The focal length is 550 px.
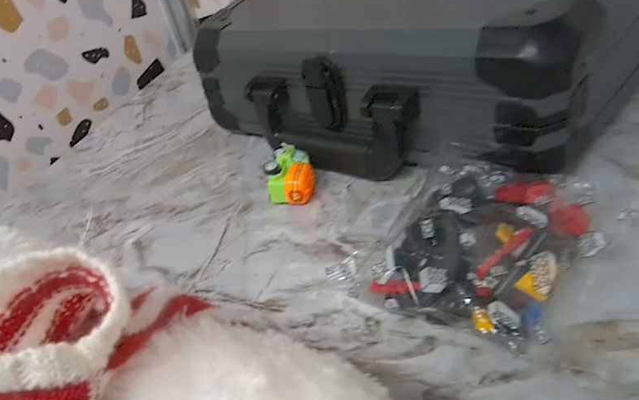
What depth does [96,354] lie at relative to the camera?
136 mm

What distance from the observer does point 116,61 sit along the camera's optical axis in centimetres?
80.0

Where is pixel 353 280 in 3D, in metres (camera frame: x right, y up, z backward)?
(0.019, -0.051, -0.376)

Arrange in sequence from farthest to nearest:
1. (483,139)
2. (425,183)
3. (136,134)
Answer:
(136,134)
(483,139)
(425,183)

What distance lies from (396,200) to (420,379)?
155 mm

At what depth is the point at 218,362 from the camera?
0.513ft

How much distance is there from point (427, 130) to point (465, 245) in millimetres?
117

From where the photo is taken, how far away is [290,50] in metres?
0.464

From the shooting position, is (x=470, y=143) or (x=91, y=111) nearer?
(x=470, y=143)

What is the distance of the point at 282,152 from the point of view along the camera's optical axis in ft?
1.550

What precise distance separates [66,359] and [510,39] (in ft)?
1.020

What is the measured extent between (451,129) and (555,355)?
6.35 inches

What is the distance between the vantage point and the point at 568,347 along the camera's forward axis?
1.003 ft

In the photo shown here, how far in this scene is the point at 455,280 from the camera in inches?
12.46

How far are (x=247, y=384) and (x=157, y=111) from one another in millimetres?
589

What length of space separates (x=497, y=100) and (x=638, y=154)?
10.2 cm

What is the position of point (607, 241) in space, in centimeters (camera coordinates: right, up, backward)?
(15.0, -2.5, -34.3)

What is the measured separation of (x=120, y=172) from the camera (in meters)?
0.588

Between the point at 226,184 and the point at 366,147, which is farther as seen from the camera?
the point at 226,184

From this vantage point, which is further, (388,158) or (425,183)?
(388,158)

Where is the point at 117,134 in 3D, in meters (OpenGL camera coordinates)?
(-0.251, 0.075, -0.668)

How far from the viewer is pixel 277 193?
1.492 ft

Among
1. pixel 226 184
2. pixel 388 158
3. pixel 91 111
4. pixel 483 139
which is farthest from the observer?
pixel 91 111
